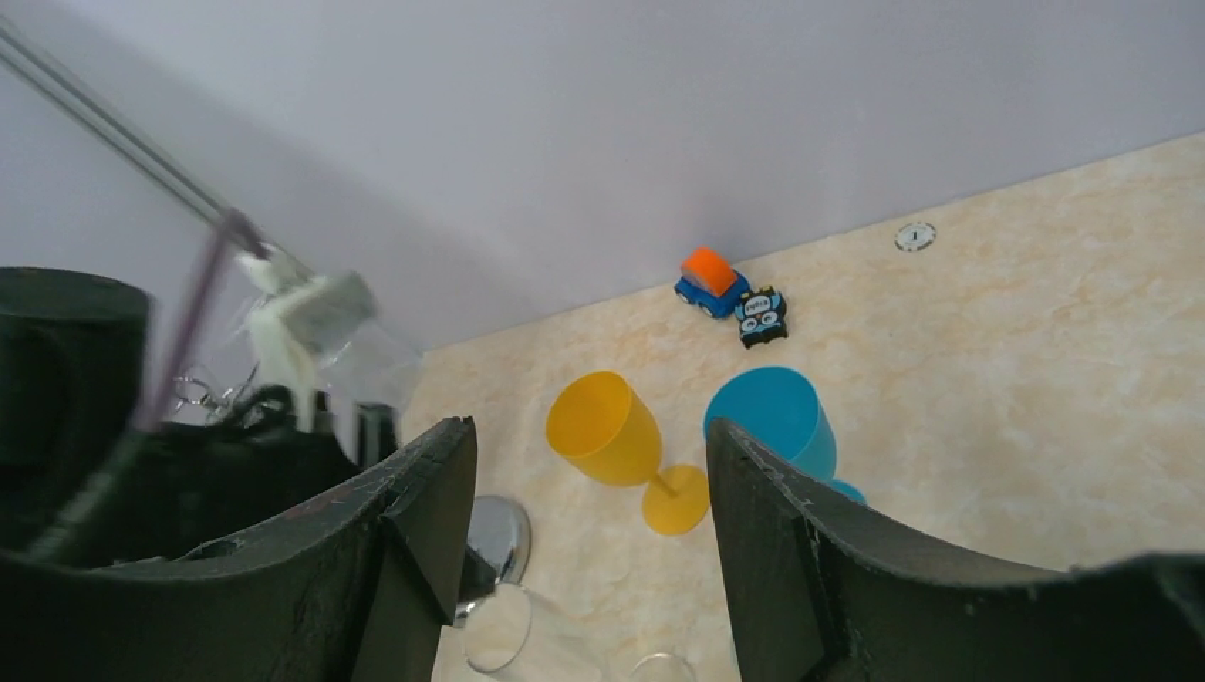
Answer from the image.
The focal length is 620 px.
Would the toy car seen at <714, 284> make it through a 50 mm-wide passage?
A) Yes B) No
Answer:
B)
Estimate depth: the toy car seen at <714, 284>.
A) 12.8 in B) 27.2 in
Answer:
B)
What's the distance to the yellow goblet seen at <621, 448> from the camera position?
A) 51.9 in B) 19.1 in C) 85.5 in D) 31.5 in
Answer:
B)
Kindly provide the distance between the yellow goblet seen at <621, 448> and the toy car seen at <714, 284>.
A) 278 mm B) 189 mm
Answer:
A)
